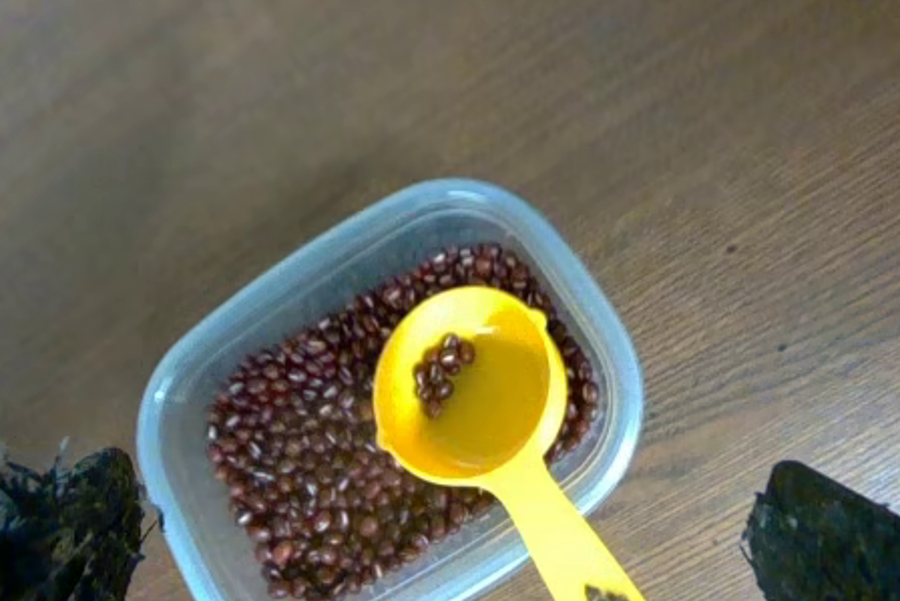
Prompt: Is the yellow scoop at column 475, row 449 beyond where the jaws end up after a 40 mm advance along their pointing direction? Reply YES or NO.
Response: YES

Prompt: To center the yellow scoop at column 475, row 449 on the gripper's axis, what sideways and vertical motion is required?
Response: 6 mm to the right and 76 mm down

